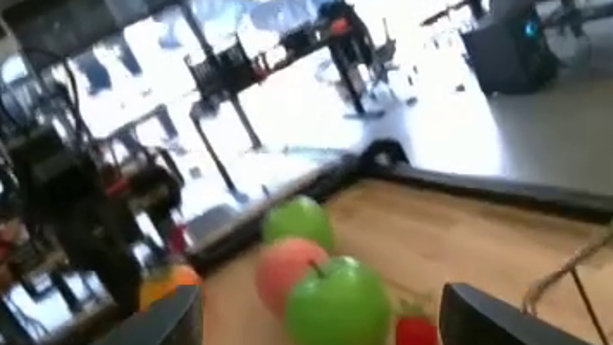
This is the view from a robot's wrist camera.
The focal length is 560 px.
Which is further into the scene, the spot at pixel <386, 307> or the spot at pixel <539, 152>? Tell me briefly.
I think the spot at pixel <539, 152>.
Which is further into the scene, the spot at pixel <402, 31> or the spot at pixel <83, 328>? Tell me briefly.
I think the spot at pixel <402, 31>.
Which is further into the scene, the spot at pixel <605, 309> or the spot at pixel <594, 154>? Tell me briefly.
I think the spot at pixel <594, 154>.
